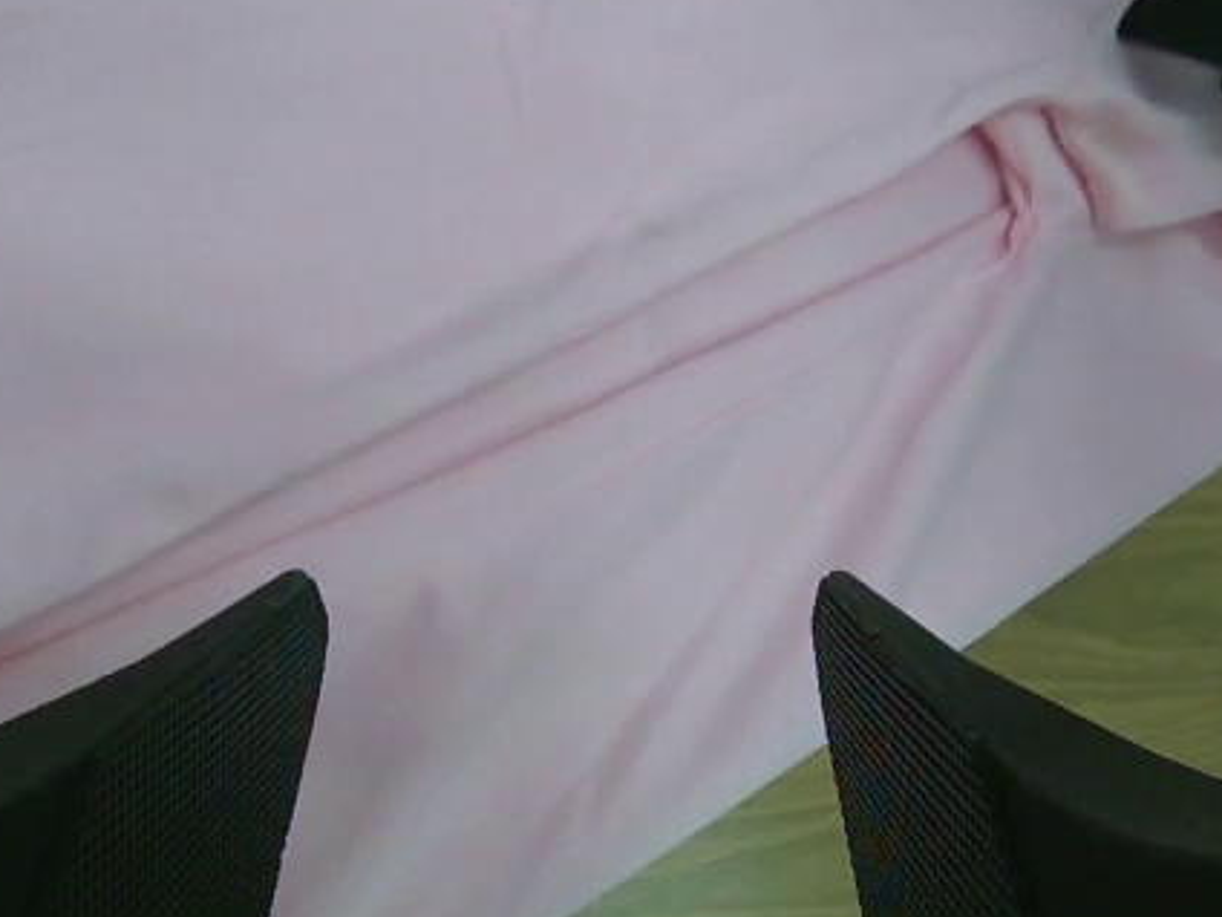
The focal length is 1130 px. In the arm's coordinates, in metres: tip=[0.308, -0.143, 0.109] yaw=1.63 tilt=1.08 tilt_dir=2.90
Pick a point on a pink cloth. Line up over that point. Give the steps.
Pink cloth: pixel (566, 243)
Going straight down, the gripper lands at: (350, 603)
Error right in the image ≈ 0.049 m
Error up in the image ≈ 0.084 m
Image right, in the arm's axes = (cos(yaw), sin(yaw)) = (cos(1.63), sin(1.63)) = (-0.059, 0.998)
Image up, in the arm's axes = (-sin(yaw), cos(yaw)) = (-0.998, -0.059)
Move = error right * image right + error up * image up = 0.049 * (-0.059, 0.998) + 0.084 * (-0.998, -0.059) = (-0.087, 0.044) m
New position = tip + move = (0.308, -0.143) + (-0.087, 0.044) = (0.221, -0.099) m
Distance to move = sqrt((-0.087)^2 + 0.044^2) = 0.097 m
Already lined up (within 0.02 m)? 0.097 >= 0.02, so no
